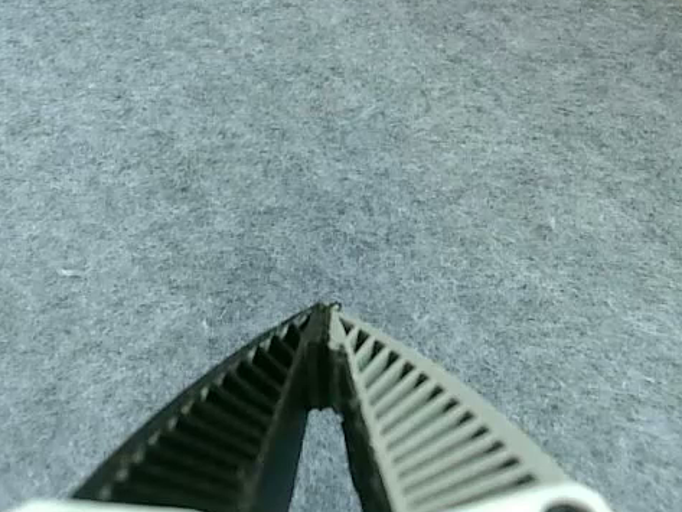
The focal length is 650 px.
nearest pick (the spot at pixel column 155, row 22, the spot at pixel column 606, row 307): The spot at pixel column 606, row 307.
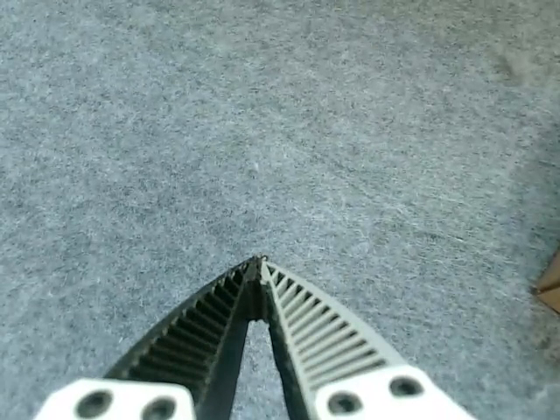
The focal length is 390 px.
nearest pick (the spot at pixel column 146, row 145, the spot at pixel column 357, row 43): The spot at pixel column 146, row 145.
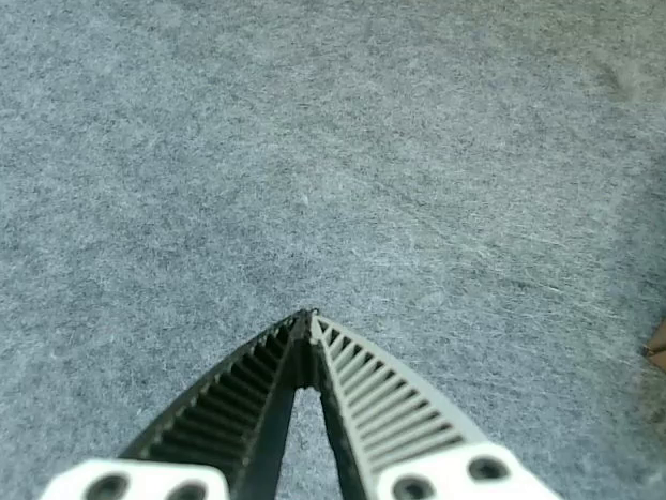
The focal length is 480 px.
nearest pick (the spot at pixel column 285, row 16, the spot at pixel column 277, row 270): The spot at pixel column 277, row 270.
